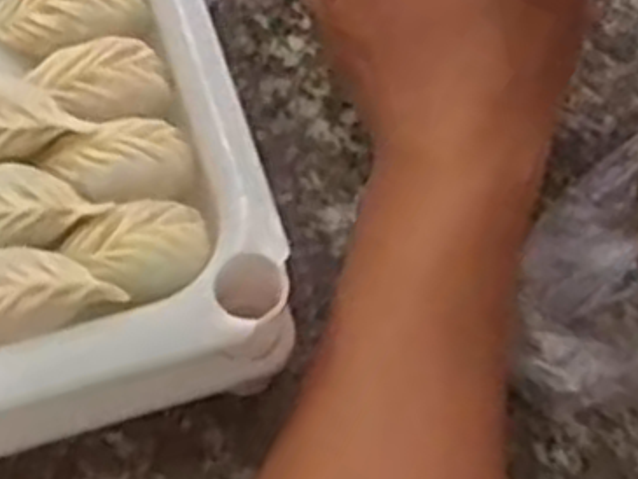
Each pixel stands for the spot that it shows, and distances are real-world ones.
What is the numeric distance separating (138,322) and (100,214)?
3.3 centimetres

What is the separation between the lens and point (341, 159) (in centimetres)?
43.8

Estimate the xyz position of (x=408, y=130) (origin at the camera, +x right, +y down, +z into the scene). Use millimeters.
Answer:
(28, -34, 376)

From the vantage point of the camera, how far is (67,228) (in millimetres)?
332

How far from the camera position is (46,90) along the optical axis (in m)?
0.355

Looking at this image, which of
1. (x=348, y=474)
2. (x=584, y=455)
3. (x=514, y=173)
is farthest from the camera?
(x=584, y=455)

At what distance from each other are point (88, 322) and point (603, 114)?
0.221 m

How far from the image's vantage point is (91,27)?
0.367 m

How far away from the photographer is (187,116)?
0.359 metres

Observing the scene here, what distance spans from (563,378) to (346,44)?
129 mm

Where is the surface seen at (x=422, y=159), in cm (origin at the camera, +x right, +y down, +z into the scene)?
(3.2, -2.4, 36.6)

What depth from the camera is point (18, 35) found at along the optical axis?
370 mm

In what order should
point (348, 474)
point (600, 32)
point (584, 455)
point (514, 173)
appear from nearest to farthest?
point (348, 474) < point (514, 173) < point (584, 455) < point (600, 32)

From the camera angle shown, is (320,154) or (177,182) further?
(320,154)

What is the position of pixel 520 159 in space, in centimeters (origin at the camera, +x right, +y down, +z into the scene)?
(6.1, -2.4, 36.5)

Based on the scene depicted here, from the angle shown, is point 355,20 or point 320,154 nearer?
point 355,20

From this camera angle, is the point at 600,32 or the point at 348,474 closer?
the point at 348,474

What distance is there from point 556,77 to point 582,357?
9.0 centimetres

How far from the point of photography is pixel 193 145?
1.166 feet

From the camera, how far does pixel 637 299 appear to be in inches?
16.62

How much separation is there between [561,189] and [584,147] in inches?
0.78

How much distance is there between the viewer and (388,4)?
374 mm

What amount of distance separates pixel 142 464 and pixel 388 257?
110mm
